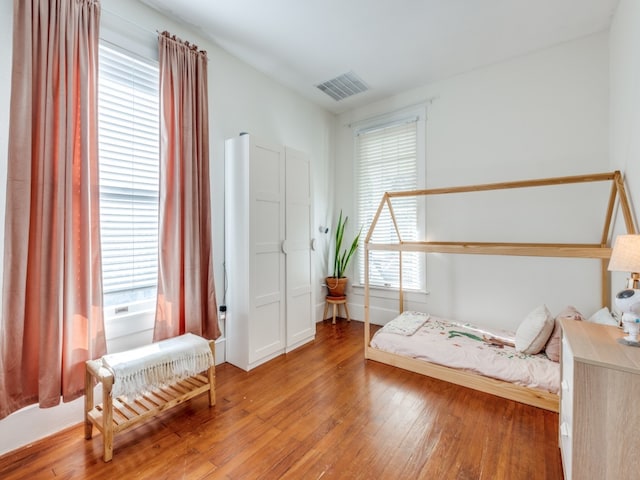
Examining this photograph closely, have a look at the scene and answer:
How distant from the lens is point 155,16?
238 centimetres

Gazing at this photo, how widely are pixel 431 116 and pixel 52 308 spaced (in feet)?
13.0

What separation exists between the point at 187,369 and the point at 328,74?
322 centimetres

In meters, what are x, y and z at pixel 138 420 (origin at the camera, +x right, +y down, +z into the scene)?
(-1.09, 1.08, 1.76)

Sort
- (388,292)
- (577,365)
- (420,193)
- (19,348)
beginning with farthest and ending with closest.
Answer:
(388,292) → (420,193) → (19,348) → (577,365)

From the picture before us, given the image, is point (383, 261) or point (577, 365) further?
point (383, 261)

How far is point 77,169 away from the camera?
188 cm

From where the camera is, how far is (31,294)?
1711mm

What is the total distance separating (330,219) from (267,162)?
1671 mm

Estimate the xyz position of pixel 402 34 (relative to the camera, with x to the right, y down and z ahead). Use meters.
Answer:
(0.75, -1.87, 2.67)

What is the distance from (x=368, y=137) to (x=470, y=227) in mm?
1812

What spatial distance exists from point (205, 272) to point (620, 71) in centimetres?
374

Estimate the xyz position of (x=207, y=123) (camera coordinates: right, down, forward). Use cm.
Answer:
(-100, -103, 260)

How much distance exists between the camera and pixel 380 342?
2.86 m

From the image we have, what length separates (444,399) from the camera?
2.21 m

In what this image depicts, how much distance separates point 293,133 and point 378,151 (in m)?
1.17

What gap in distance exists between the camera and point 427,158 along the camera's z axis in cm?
359

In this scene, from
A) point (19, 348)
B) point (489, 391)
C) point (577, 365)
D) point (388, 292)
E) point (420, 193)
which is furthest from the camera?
point (388, 292)

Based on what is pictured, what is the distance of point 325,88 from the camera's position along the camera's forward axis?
11.9ft

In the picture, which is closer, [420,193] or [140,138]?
[140,138]

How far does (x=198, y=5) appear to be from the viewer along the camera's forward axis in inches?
91.5

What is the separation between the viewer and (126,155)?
2.23m

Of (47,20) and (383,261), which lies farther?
(383,261)
